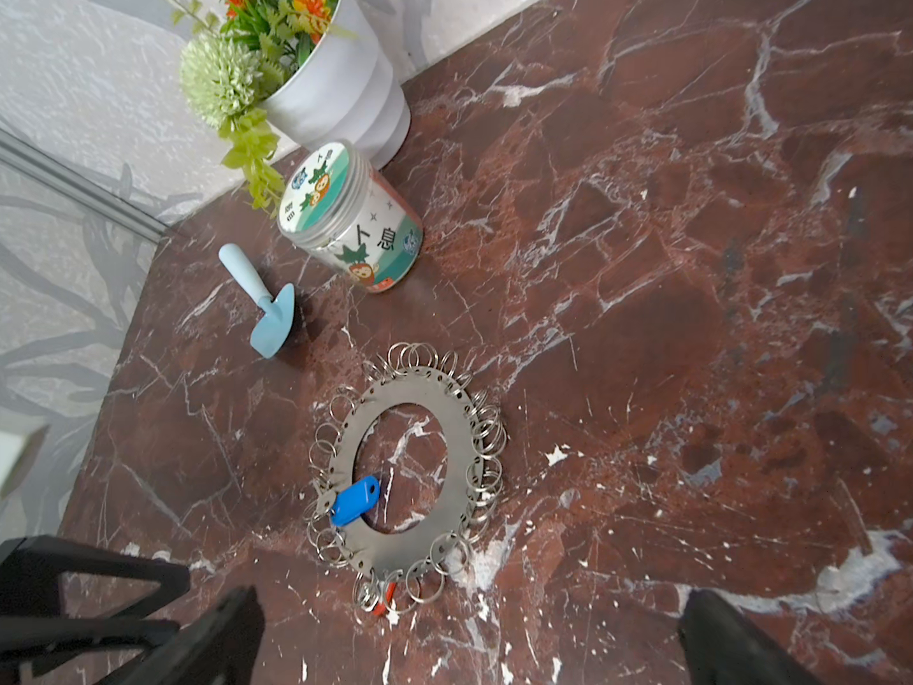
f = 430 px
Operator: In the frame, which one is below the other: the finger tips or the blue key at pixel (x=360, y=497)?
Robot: the finger tips
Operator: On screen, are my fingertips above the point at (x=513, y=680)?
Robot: yes
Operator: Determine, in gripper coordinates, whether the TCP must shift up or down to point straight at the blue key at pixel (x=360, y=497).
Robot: down
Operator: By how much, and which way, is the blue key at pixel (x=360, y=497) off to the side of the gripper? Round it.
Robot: 7cm left
